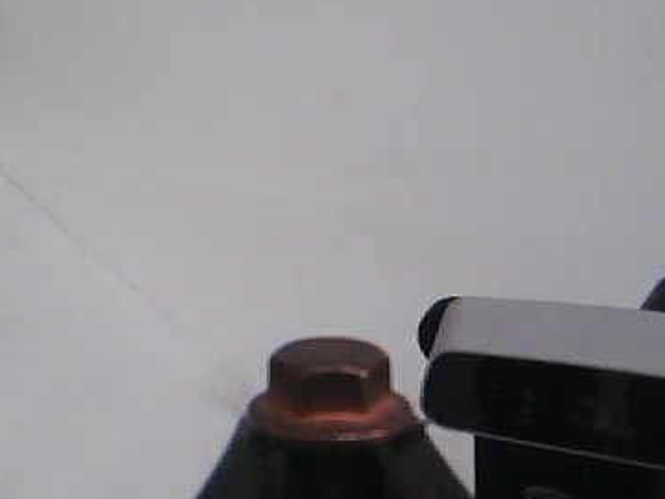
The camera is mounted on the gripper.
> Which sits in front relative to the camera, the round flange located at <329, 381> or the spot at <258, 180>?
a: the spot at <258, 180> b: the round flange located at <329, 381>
b
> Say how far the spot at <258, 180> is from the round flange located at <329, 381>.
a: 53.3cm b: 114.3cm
a
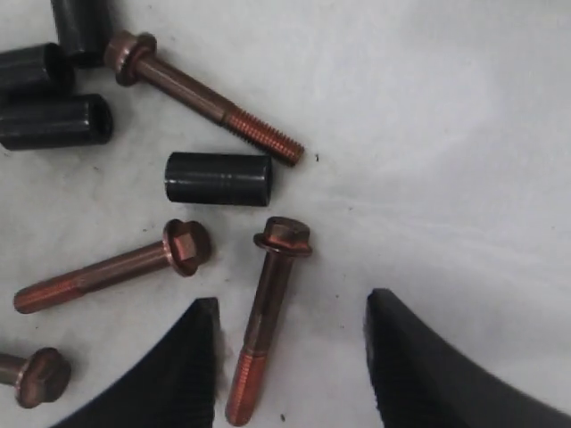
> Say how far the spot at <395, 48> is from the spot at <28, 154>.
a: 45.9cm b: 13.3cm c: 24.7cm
b
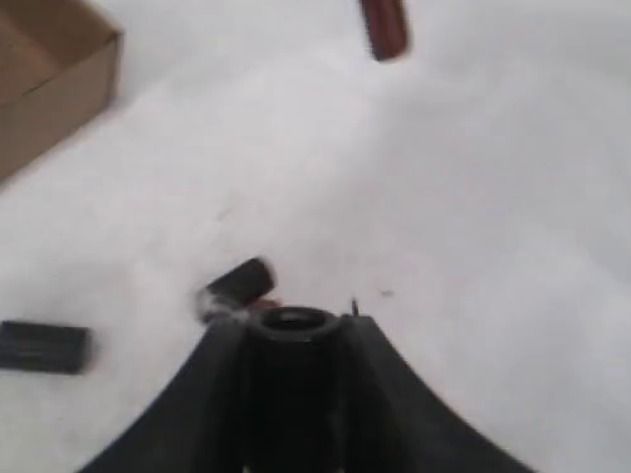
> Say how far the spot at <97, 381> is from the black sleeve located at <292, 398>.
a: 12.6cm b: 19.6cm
b
